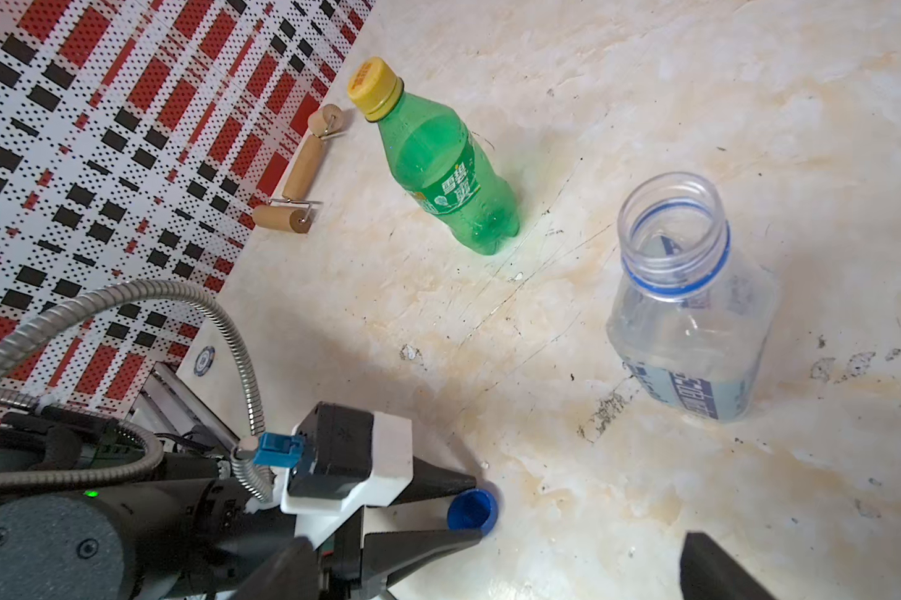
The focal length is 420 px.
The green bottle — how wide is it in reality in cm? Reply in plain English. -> The span of the green bottle from edge to edge is 5.9 cm.
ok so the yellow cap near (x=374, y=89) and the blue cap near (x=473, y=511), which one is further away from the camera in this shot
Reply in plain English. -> Of the yellow cap near (x=374, y=89) and the blue cap near (x=473, y=511), the one with the larger depth is the blue cap.
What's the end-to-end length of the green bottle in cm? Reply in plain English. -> Measured end to end, the green bottle is approximately 15.7 cm.
